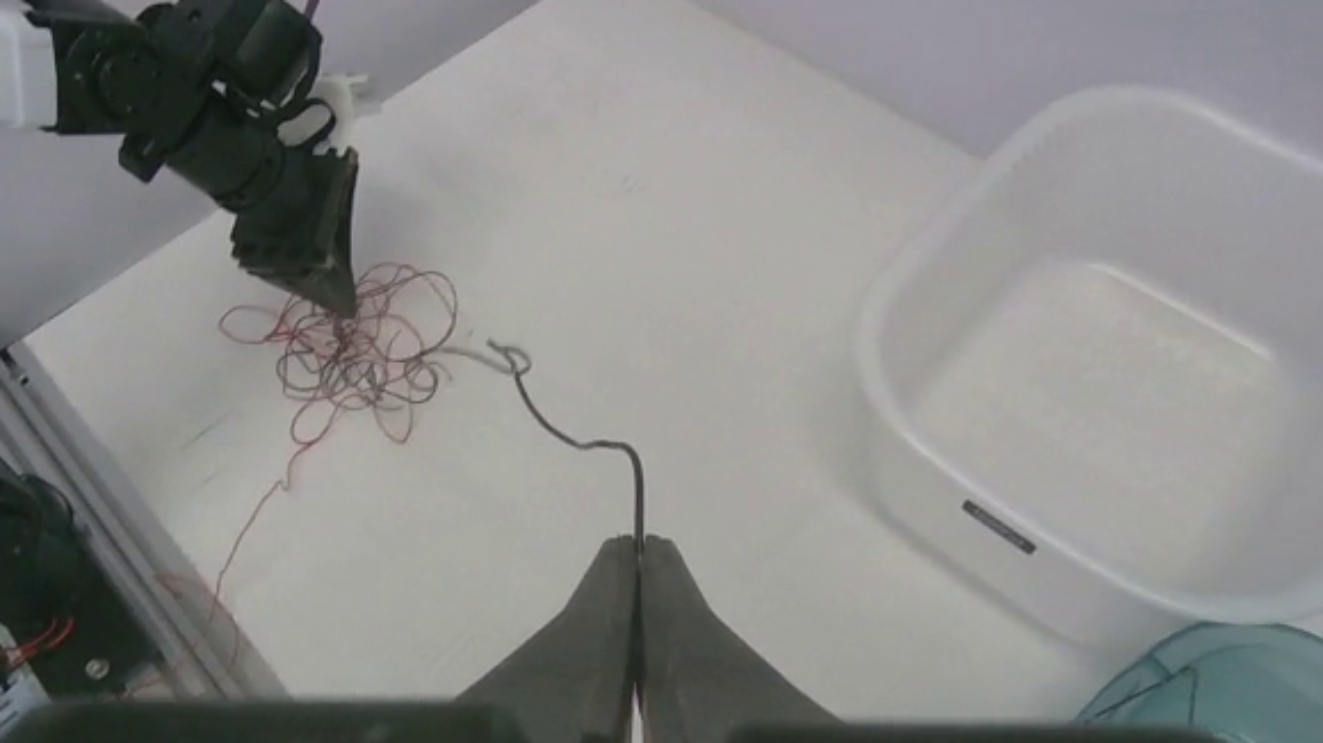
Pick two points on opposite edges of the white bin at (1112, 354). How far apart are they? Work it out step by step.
Real span ~ 37.6 cm
Opposite edges: (1112, 90), (1112, 650)
Span in pixels = 650 - 90 = 560 px
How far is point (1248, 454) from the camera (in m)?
0.616
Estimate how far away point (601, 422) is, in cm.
67.8
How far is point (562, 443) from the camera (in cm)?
67.1
